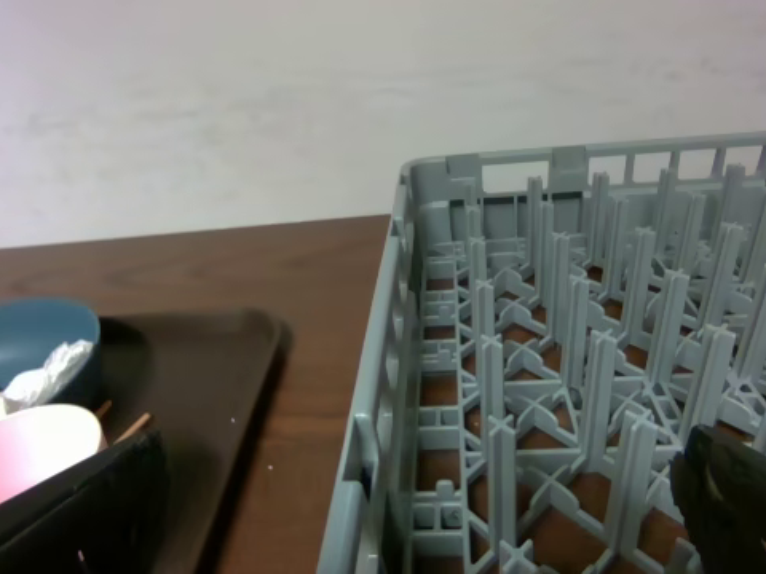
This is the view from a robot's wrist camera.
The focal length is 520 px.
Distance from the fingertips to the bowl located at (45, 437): 8.9 in.
